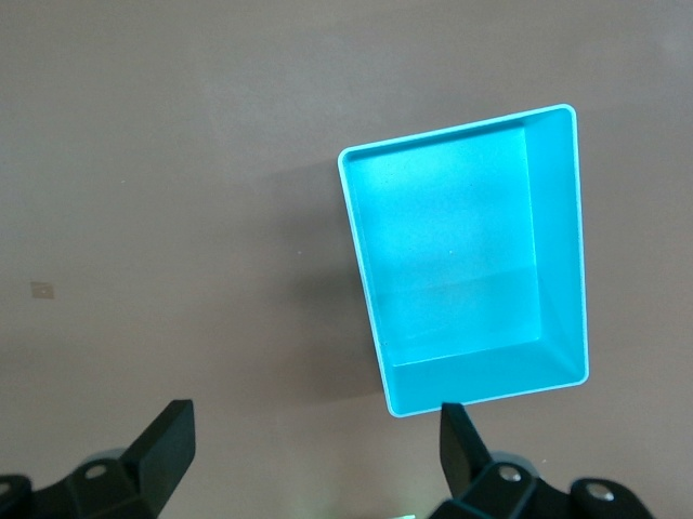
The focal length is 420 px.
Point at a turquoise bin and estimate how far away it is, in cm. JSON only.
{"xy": [466, 221], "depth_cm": 53.8}
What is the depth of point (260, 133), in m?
0.51
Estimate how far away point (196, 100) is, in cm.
49.8
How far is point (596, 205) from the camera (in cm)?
53.5
